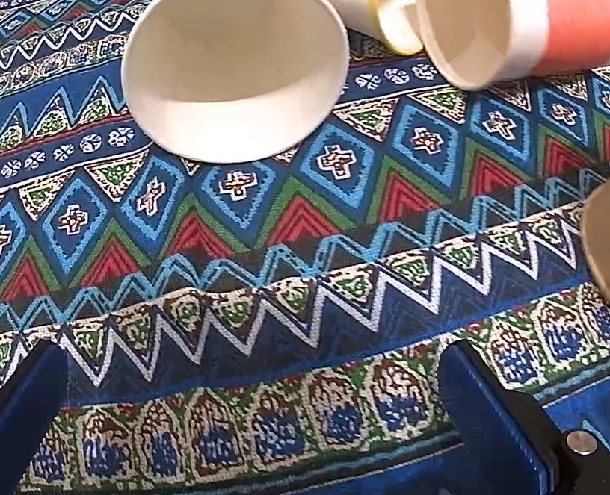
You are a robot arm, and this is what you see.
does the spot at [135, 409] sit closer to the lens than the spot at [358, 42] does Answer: yes
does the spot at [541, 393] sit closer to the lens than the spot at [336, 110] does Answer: yes
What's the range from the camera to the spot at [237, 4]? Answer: 13.0cm
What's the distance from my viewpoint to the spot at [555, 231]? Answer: 14.7cm
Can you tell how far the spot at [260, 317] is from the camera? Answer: 13.7cm
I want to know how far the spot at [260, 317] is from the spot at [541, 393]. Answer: 8.9cm
